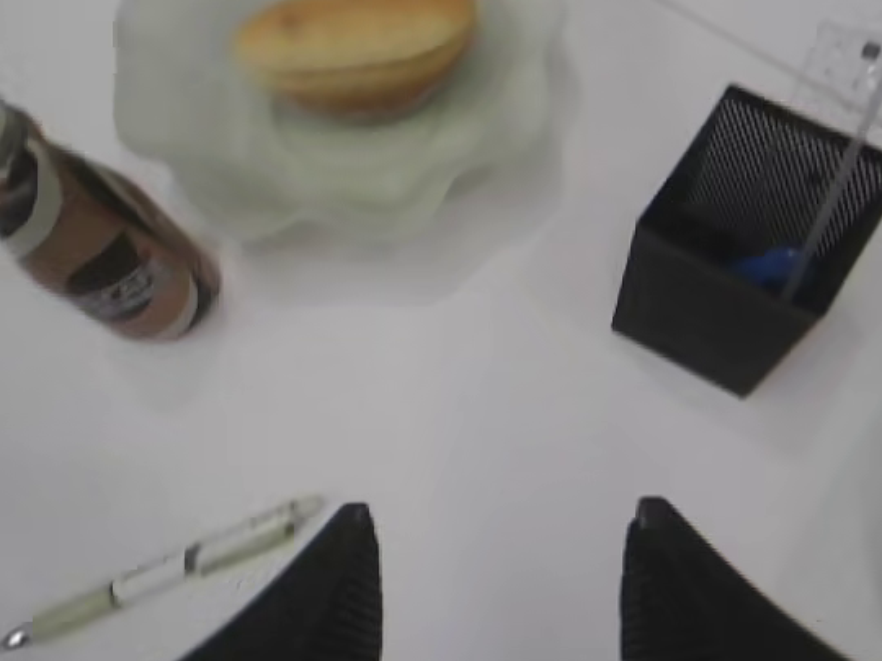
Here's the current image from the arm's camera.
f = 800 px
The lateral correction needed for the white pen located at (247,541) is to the left.
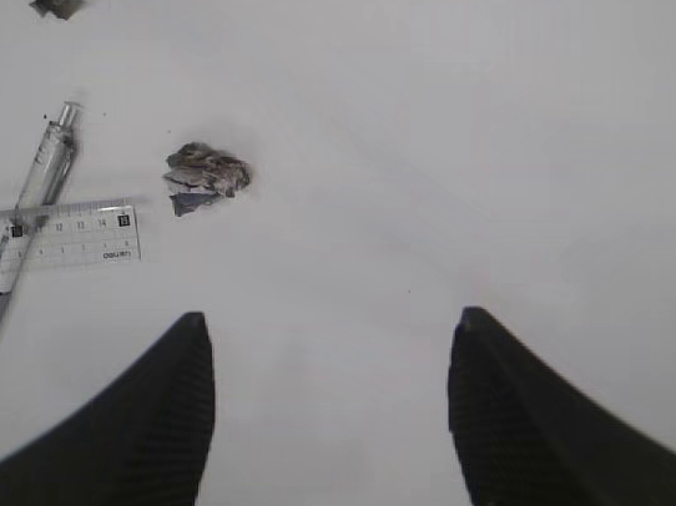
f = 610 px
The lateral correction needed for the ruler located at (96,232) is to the left.
